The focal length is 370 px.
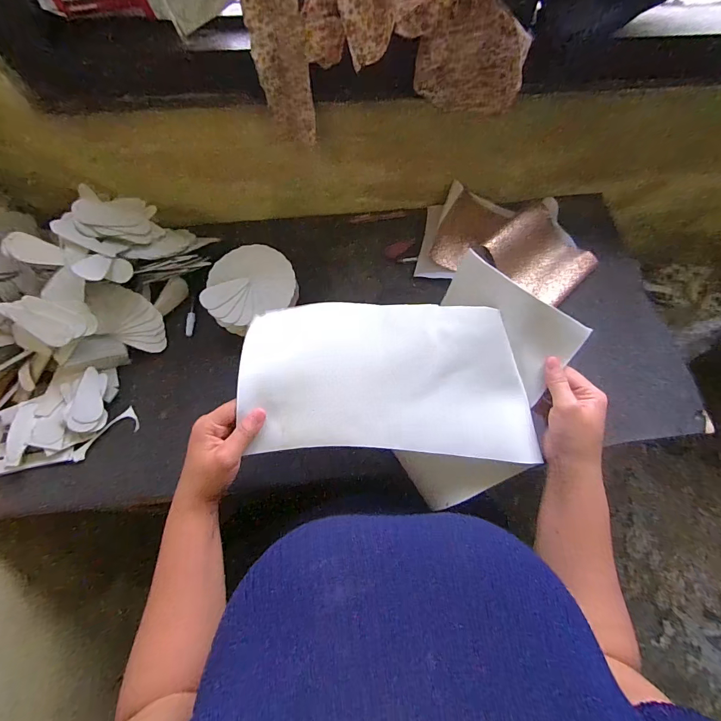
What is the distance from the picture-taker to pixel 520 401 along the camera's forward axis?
1.290 ft

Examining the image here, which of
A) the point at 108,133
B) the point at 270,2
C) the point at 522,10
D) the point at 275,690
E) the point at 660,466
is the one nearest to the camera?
the point at 275,690

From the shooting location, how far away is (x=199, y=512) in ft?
1.182

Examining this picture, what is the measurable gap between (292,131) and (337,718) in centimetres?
62.9

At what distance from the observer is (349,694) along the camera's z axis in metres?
0.285

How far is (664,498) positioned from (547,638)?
2.831 feet

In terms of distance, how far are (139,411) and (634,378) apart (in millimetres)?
704

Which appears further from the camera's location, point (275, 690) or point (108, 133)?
point (108, 133)

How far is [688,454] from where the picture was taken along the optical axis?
35.56 inches

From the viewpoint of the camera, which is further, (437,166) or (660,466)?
(660,466)

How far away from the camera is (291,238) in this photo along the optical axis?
1.961 ft

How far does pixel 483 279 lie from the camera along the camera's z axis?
16.01 inches

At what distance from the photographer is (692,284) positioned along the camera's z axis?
784 mm

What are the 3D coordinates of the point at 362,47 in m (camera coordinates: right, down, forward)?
(0.002, -0.318, 0.372)

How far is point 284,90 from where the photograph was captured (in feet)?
1.514

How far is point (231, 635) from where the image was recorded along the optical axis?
272 millimetres

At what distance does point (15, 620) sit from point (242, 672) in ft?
1.385

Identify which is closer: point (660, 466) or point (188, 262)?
point (188, 262)

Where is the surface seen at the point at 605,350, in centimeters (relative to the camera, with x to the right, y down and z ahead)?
(38.1, -1.5, 56.9)

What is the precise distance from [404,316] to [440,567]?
0.242 meters

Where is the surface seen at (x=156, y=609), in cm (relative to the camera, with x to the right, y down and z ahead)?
(-18.8, 23.1, 33.9)

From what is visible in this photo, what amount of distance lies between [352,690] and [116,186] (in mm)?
699

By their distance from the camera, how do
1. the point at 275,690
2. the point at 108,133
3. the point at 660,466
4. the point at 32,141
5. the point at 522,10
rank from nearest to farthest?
the point at 275,690
the point at 522,10
the point at 108,133
the point at 32,141
the point at 660,466
